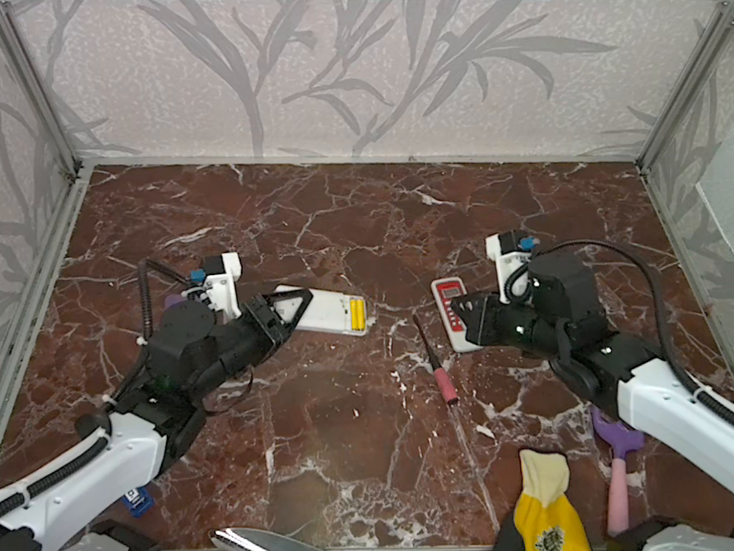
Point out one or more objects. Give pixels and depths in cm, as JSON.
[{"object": "pink handled screwdriver", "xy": [443, 376], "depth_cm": 93.5}]
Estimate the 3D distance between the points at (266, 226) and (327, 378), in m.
0.331
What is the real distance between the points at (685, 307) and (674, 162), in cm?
33.2
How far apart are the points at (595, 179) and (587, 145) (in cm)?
8.9
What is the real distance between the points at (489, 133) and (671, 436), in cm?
79.3
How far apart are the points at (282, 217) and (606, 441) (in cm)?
65.4
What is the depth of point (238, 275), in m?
0.781
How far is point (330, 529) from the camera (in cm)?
80.9
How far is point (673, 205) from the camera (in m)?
1.223
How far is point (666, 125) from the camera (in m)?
1.188
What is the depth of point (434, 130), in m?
1.242
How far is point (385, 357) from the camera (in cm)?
97.3
